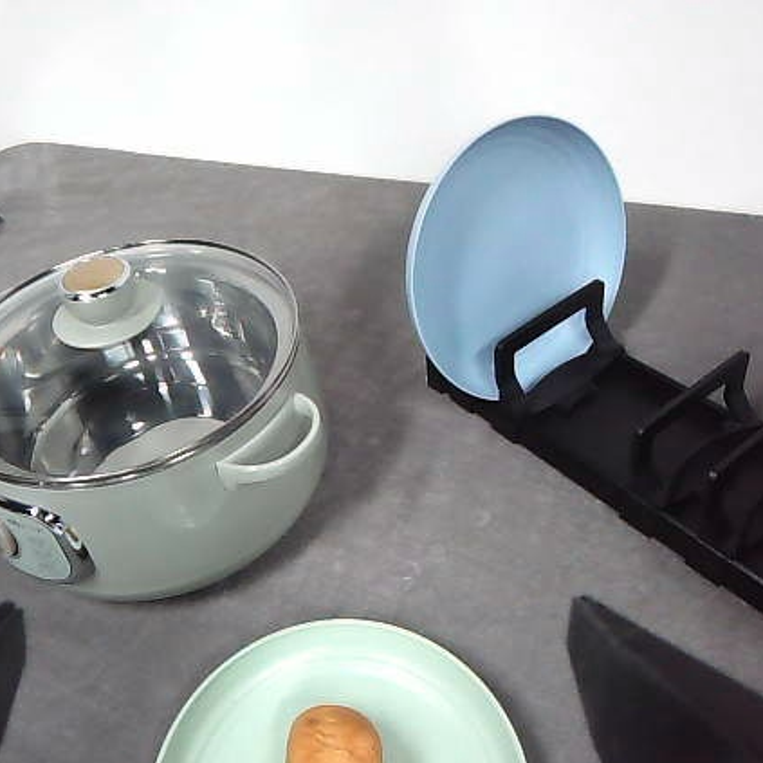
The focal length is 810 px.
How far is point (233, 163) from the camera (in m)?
0.99
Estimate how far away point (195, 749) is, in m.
0.47
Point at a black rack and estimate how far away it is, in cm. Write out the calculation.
Position in the image: (675, 464)
Edge pixels: (638, 527), (744, 374)
Span in the image = √((744 − 638)² + (527 − 374)²) = 186 px
Actual span ≈ 12.5 cm
Depth = focal length × actual span ÷ span in the image = 810 × 12.5 ÷ 186 = 54.4 cm
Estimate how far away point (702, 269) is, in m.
0.71
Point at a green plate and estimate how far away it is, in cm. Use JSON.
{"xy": [455, 762], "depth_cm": 44.6}
